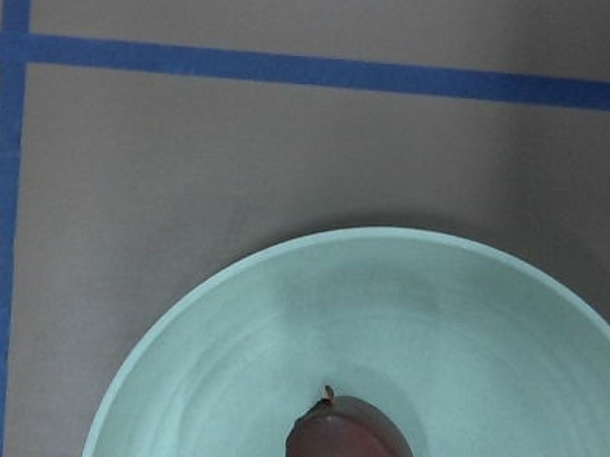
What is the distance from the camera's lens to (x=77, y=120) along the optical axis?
0.259 meters

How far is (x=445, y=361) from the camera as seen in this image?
0.247m

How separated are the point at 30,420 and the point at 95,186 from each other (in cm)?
8.7

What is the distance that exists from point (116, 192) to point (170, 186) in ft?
0.063

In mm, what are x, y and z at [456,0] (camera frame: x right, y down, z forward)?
(52, -78, 250)

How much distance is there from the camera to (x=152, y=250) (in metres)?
0.257

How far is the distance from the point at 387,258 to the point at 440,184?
0.035 metres

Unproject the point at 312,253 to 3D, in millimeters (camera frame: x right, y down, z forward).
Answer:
(3, 8, 233)

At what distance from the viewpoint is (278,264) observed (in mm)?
235

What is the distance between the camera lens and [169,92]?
0.842ft

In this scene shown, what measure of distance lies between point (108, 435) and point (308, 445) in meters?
0.068

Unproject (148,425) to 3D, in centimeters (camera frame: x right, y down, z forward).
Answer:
(-5.3, 6.7, 24.7)

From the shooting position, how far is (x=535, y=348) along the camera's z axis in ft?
0.793

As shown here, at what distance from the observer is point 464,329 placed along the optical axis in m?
0.246

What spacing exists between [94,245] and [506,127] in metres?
0.150

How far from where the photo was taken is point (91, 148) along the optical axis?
0.259 m

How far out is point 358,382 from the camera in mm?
250

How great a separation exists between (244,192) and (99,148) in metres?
0.053
